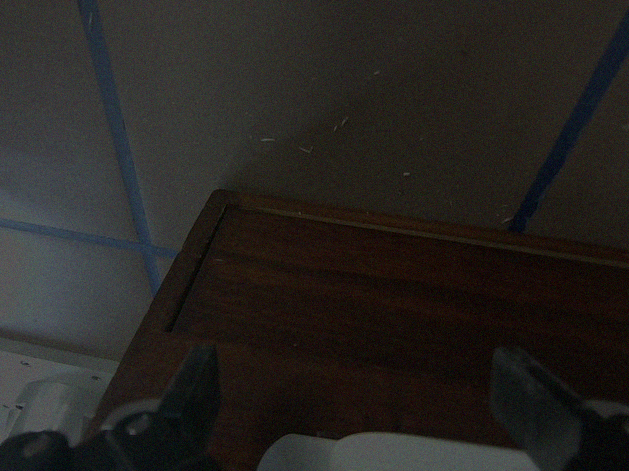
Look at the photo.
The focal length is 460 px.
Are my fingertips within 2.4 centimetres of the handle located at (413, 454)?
No.

